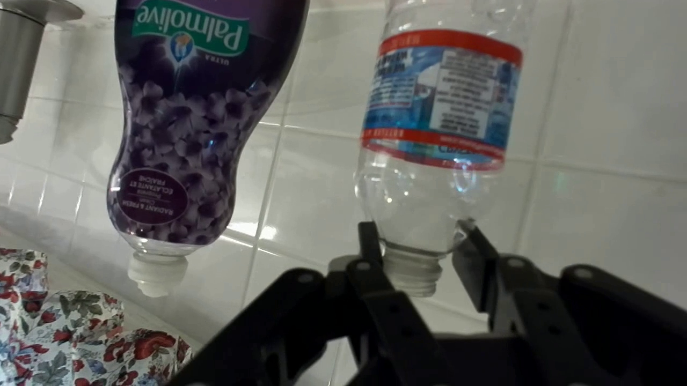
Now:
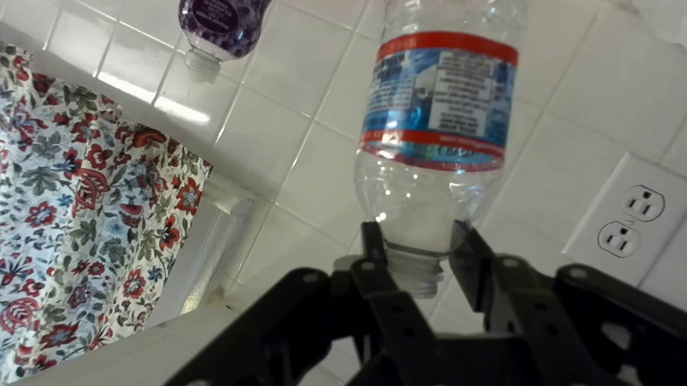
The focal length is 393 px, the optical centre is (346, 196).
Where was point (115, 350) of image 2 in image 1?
out of view
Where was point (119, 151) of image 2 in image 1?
[118, 373]
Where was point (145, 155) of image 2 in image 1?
[154, 367]
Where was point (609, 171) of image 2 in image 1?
out of view
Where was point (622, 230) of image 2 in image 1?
out of view
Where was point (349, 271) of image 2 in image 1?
on the gripper
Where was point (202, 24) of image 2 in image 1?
[133, 219]
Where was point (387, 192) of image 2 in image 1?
moved
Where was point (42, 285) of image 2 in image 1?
out of view
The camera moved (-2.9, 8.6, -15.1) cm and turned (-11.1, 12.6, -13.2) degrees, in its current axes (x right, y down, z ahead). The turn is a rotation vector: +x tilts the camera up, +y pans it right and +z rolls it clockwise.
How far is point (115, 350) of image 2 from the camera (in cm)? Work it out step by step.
In image 1: out of view, so can't triangulate
Depth ≈ 34.1 cm
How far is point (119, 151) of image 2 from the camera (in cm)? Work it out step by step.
In image 1: (118, 373)
Lens distortion: small
Without the rotation = (118, 373) rotated by (11.1, -12.6, 13.2) degrees = (-30, 239)
Parallax in x = -30 - 119 = -149 px
Pixels from centre = -30 - 346 = -376 px
Depth = (focal length · move right - pixels from centre · move ahead) / parallax = (393 · (-2.9) - (-376) · (-15.1)) / (-149) = (-1139.7 - 5677.6) / (-149) = -6817.3 / (-149) = 45.8 cm
